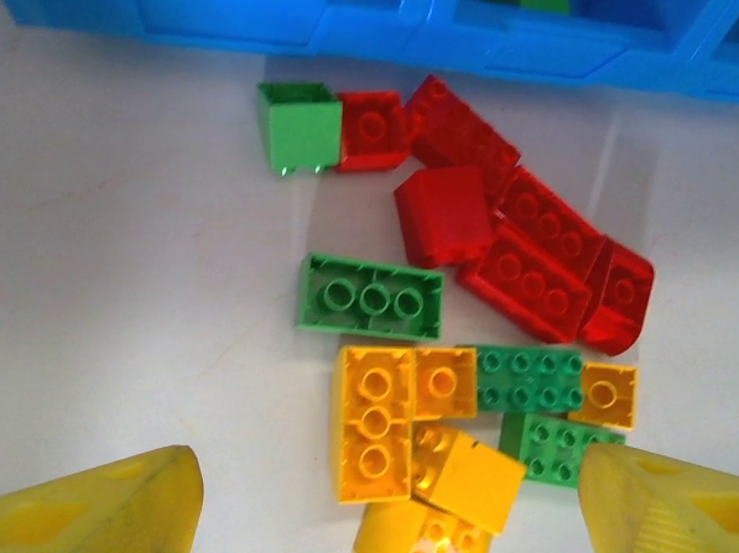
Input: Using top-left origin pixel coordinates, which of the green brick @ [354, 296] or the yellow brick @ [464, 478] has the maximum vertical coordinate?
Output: the yellow brick
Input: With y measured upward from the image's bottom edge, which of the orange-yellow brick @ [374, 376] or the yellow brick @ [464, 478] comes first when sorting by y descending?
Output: the orange-yellow brick
